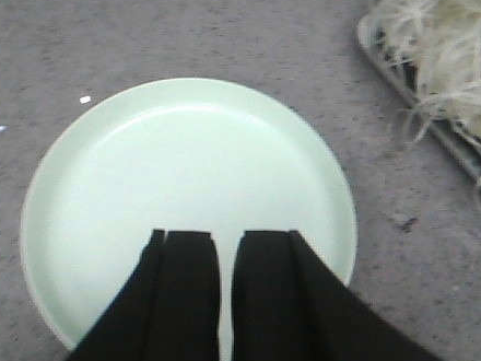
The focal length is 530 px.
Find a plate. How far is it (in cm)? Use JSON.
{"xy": [178, 153], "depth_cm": 33.3}
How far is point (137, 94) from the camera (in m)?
0.337
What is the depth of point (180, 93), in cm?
34.2
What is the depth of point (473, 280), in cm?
30.0
